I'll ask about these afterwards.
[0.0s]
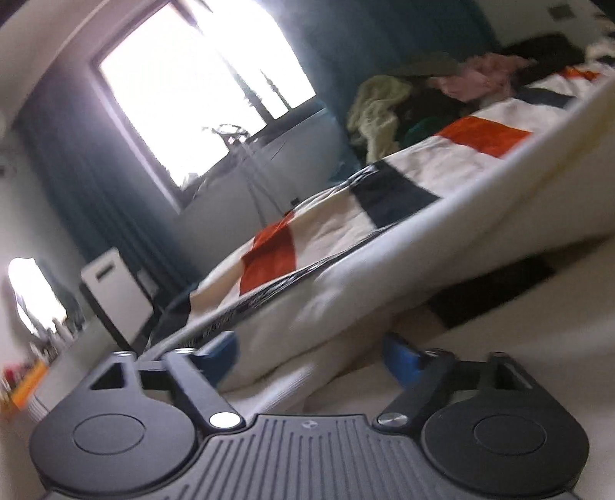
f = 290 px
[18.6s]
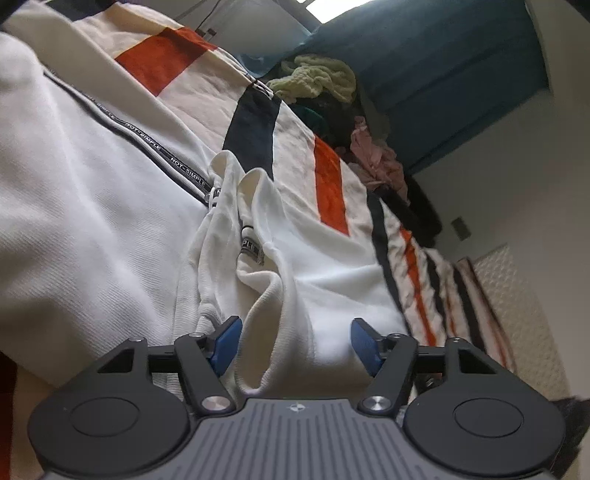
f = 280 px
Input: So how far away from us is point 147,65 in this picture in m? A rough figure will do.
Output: 0.3 m
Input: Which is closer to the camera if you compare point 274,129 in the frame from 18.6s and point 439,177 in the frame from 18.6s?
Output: point 274,129 in the frame from 18.6s
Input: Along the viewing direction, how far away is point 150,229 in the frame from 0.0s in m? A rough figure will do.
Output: 1.6 m
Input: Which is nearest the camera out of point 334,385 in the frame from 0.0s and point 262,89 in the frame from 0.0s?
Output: point 334,385 in the frame from 0.0s
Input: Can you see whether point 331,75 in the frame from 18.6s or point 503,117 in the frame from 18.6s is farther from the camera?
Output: point 503,117 in the frame from 18.6s
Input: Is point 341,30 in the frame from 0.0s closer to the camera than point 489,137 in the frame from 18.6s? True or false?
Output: true
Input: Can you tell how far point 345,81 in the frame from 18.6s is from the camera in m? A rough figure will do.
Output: 1.3 m
